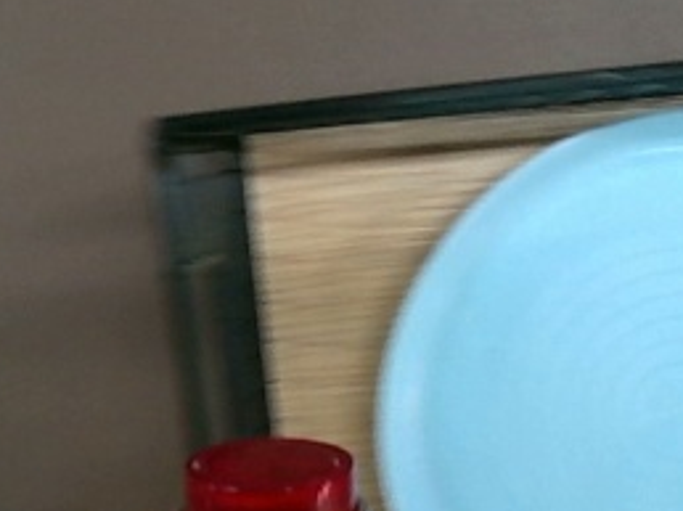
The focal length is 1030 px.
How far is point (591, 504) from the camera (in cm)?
32.1
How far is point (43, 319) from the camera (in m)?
0.48
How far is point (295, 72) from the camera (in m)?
0.46
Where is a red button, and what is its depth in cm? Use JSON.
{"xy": [252, 488], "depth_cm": 13.3}
